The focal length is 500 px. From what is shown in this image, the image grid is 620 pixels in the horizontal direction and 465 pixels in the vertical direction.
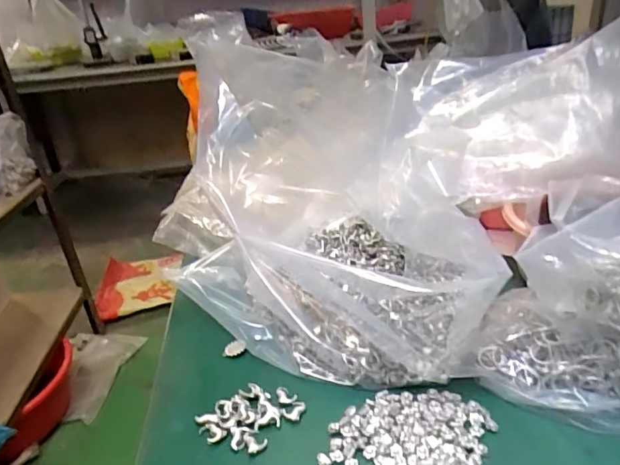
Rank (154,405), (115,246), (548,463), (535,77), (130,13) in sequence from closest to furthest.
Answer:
(548,463)
(154,405)
(535,77)
(115,246)
(130,13)

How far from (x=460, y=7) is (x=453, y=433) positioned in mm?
542

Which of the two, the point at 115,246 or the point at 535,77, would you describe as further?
the point at 115,246

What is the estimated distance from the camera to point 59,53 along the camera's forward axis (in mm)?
2454

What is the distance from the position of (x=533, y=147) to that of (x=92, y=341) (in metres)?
1.548

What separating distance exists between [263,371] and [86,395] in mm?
1187

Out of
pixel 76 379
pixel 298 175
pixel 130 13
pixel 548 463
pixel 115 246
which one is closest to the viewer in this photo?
pixel 548 463

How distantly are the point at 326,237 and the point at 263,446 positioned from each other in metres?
0.218

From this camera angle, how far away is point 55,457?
4.187 ft

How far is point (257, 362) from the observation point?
45.9 centimetres

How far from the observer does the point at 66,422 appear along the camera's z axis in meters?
1.355

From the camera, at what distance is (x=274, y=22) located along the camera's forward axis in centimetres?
155.5

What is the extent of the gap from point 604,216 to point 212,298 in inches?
13.59

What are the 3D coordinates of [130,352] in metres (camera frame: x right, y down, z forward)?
(-0.577, 0.387, 1.620)

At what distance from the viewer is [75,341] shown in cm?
165.0

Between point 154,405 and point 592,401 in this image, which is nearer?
point 592,401

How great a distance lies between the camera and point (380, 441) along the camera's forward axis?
14.31 inches

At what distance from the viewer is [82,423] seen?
135.8cm

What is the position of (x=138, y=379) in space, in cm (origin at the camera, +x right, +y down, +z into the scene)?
(-50.9, 43.7, 149.7)

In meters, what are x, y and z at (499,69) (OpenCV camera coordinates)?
(0.197, -0.169, 0.513)

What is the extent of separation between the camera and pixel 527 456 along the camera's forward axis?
346 millimetres

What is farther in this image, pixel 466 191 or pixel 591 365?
pixel 466 191

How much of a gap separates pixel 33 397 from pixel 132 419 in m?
0.275
